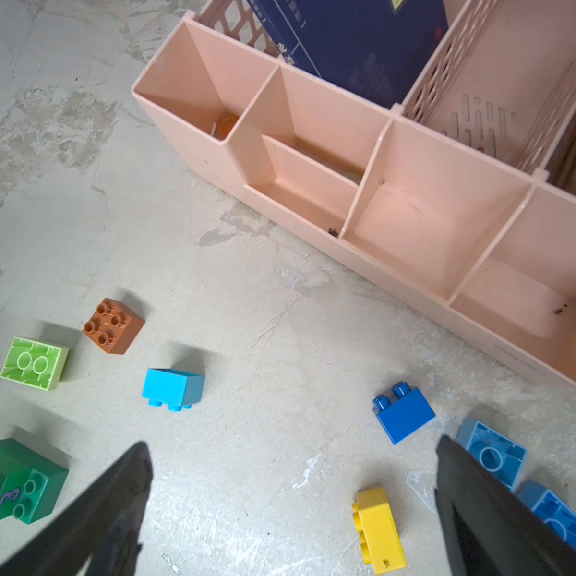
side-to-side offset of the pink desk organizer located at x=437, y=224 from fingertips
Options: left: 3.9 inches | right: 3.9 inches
right: 3.9 inches
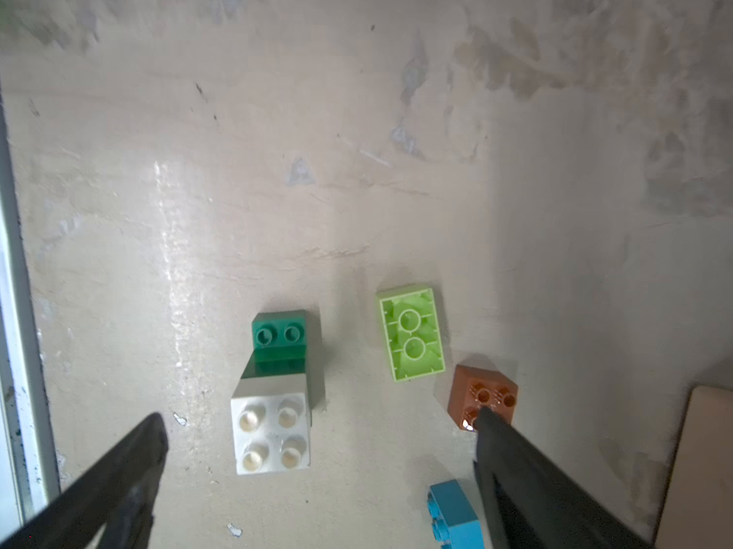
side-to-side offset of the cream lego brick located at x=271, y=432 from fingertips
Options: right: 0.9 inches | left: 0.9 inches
left: 0.9 inches
